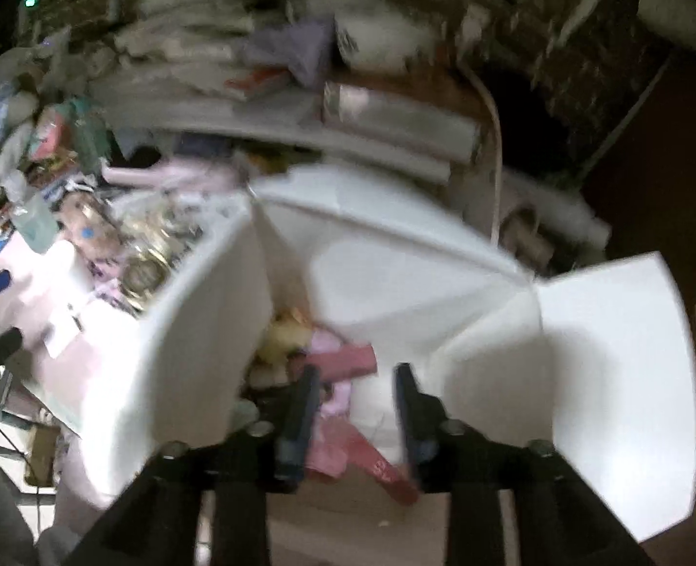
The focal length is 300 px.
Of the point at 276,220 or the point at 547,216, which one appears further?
the point at 547,216

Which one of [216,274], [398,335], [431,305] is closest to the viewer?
[216,274]

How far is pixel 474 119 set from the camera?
0.22 m

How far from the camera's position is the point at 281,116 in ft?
0.84

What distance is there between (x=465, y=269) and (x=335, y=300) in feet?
0.26

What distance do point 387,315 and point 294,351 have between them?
2.55 inches

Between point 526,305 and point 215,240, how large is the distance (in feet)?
0.50

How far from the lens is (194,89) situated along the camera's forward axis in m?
0.25

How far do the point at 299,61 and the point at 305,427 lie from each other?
335mm

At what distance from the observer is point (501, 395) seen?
0.443ft

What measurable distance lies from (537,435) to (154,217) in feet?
1.17

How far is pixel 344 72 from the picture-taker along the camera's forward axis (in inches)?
9.48

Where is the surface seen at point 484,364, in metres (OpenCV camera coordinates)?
(0.080, 0.047, 0.157)

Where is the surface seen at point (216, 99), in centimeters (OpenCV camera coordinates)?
(-14.0, -19.4, 24.9)

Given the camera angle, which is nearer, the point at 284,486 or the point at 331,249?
the point at 284,486

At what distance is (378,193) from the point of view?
0.15 meters

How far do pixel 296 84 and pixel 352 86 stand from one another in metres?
0.11

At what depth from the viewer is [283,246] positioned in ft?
0.50

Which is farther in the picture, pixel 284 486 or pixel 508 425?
pixel 508 425

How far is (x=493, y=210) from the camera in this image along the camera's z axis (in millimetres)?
225

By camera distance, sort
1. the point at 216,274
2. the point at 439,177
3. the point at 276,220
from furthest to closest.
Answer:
the point at 439,177
the point at 276,220
the point at 216,274

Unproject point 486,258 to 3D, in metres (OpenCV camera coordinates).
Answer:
(0.067, -0.012, 0.133)

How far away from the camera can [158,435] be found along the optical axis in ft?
0.28
